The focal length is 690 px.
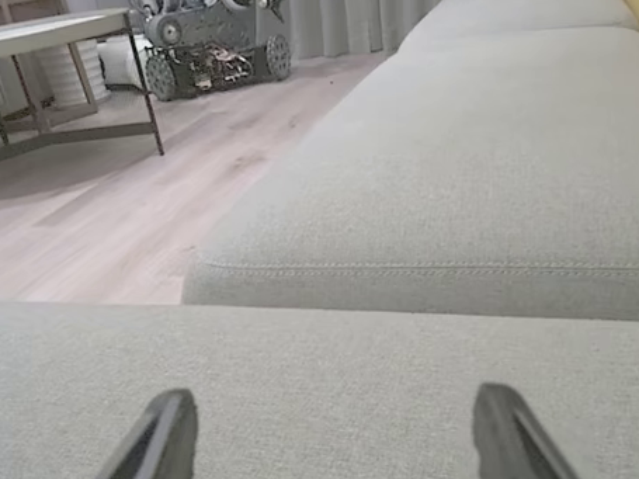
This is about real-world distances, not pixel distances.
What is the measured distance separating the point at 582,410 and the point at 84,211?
74.03 inches

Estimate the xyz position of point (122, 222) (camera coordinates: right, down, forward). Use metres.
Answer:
(-0.525, -0.041, 1.884)

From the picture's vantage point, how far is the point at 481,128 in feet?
2.813

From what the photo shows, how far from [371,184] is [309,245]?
0.110 metres

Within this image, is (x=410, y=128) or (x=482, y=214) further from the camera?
(x=410, y=128)

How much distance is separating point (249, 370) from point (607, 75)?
86.0 cm

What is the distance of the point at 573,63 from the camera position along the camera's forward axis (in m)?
1.152

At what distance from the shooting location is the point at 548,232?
2.015 feet

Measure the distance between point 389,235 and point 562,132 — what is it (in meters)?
0.284

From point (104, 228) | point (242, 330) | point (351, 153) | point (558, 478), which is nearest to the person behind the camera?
point (558, 478)

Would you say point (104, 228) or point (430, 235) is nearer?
point (430, 235)

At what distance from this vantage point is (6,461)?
0.361 m

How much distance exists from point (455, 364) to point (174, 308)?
9.88 inches

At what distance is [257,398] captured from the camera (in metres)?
0.383

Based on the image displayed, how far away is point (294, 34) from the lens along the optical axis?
3.956m

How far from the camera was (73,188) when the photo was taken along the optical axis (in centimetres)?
225.9

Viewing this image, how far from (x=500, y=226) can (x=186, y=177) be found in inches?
66.29

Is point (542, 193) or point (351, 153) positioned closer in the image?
point (542, 193)

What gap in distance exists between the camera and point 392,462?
12.28 inches

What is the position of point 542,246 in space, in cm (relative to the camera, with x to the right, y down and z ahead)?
(19.3, 0.7, 60.3)

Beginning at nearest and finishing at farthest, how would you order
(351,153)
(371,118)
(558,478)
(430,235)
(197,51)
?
(558,478) < (430,235) < (351,153) < (371,118) < (197,51)

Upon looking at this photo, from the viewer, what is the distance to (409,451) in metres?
0.316

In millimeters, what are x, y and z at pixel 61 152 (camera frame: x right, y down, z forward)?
(-987, -325, 2735)
